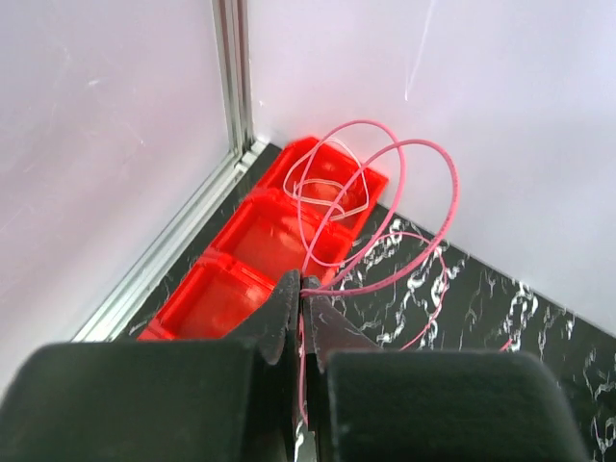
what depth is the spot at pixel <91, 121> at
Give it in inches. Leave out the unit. 14.6
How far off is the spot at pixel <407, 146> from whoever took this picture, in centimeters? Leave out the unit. 50.2
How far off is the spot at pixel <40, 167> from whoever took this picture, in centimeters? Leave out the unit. 34.5
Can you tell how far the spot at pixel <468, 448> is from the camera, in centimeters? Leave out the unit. 2.9
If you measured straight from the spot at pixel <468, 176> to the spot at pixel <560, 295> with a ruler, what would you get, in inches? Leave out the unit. 11.1
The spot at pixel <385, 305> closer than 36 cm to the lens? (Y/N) N
